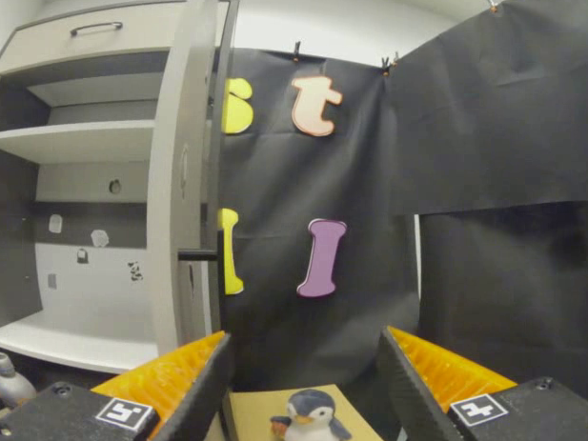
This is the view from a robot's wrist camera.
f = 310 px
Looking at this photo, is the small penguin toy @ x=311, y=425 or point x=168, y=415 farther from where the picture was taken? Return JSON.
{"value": "small penguin toy @ x=311, y=425"}
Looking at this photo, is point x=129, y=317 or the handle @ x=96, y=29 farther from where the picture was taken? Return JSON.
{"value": "point x=129, y=317"}
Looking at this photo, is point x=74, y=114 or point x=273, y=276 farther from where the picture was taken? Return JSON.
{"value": "point x=273, y=276"}
